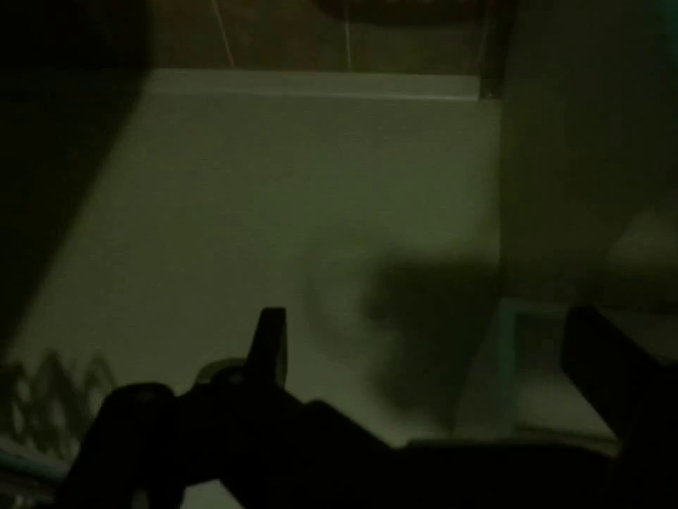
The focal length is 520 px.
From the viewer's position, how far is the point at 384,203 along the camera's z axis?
20.26 inches

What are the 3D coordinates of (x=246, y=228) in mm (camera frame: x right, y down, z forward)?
(-92, -26, 514)

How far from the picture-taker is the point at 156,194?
542 mm

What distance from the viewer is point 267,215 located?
51.9 cm

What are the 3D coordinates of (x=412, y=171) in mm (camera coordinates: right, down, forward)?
(74, -85, 530)

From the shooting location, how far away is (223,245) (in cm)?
50.8

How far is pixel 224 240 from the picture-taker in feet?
1.673

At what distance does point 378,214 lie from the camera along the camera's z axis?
509 mm

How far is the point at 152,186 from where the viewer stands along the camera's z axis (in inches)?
21.53

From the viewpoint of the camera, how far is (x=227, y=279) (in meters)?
0.490

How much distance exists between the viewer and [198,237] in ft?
1.687
